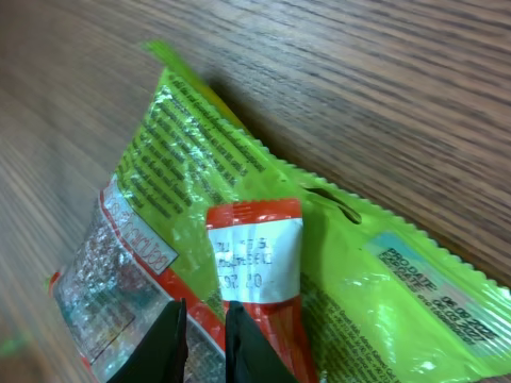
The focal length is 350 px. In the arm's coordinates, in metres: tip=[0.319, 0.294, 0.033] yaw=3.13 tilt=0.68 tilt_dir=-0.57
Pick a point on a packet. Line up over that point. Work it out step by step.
Packet: at (254, 228)
Where the gripper would land: (244, 291)
Gap right in the image ~ 0.003 m
Gap up in the image ~ 0.021 m
Image right, in the arm's axes = (cos(yaw), sin(yaw)) = (cos(3.13), sin(3.13)) = (-1.000, 0.012)
Image up, in the arm's axes = (-sin(yaw), cos(yaw)) = (-0.012, -1.000)
Move = gap right * image right + gap up * image up = 0.003 * (-1.000, 0.012) + 0.021 * (-0.012, -1.000) = (-0.003, -0.021) m
Goal = tip + move = (0.319, 0.294) + (-0.003, -0.021) = (0.316, 0.273) m
Length of the move = sqrt((-0.003)**2 + (-0.021)**2) = 0.021 m
Already lined up (within 0.02 m)? 0.021 >= 0.02, so no
